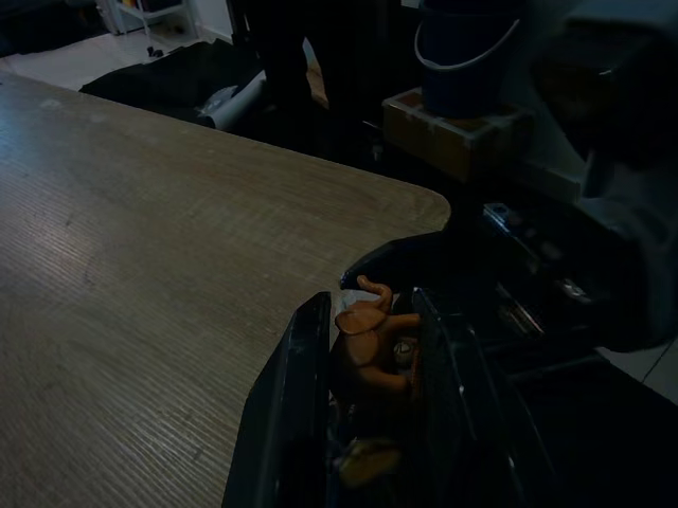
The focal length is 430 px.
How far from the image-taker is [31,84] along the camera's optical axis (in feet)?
1.979

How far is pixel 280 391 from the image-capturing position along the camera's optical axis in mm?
72

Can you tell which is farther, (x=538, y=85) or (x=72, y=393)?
(x=72, y=393)

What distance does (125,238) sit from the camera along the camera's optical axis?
1.119 feet

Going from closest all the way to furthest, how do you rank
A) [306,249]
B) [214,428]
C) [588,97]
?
1. [588,97]
2. [214,428]
3. [306,249]

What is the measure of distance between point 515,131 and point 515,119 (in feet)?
0.124

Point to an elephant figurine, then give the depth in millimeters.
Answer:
(371, 344), 101 millimeters

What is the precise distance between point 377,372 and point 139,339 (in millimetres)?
221

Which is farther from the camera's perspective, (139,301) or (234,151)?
(234,151)

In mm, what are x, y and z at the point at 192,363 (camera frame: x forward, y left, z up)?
(254, 88, -66)

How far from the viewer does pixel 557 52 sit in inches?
5.42

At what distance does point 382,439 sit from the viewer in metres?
0.101

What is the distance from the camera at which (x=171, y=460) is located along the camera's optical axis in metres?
0.214

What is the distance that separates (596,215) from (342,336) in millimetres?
128

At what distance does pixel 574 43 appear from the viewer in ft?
0.441

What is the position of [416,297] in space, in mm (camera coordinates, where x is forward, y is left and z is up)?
(109, -20, -11)

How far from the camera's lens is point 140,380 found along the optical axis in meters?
0.248

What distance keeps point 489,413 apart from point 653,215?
0.434ft
